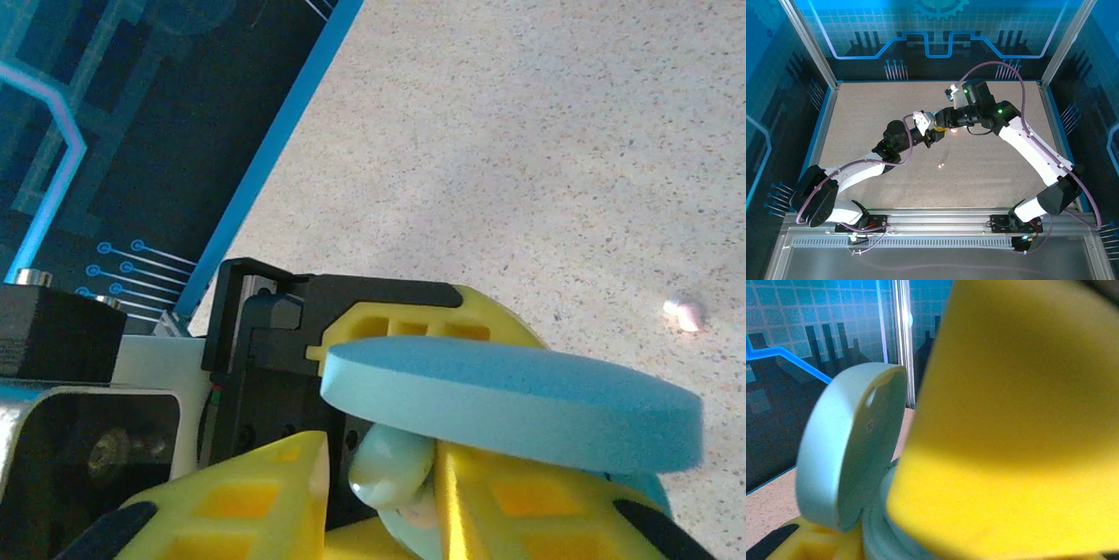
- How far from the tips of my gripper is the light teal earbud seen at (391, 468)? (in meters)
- 0.009m.
